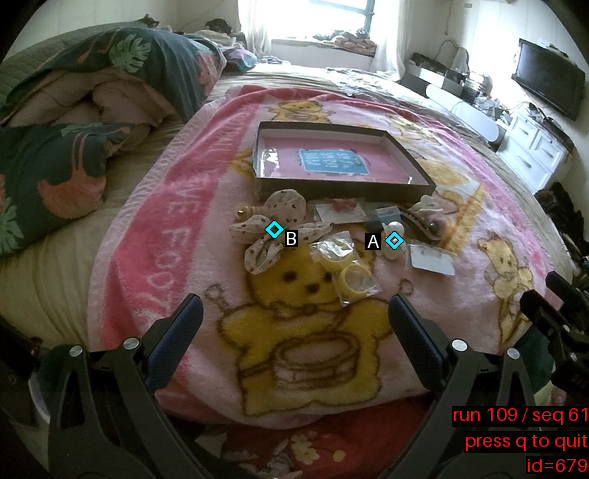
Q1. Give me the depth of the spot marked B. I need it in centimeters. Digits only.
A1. 25.1

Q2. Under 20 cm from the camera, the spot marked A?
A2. nope

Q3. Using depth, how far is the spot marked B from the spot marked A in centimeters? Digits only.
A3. 14.1

